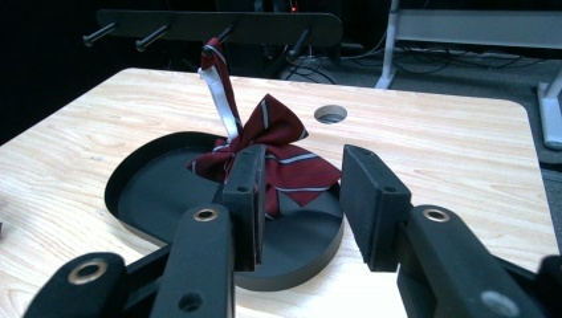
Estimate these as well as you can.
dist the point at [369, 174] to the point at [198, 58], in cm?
175.2 cm
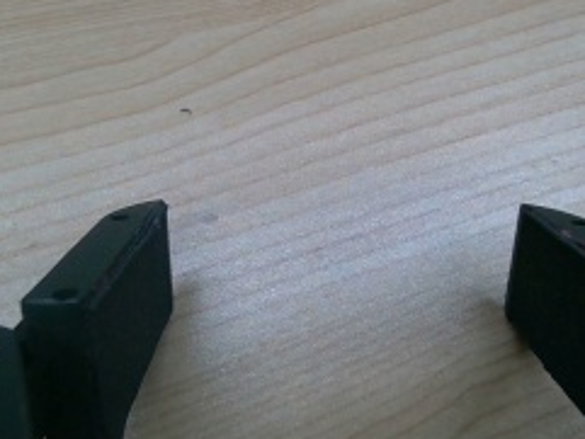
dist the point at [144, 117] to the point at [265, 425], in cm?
7.9 cm
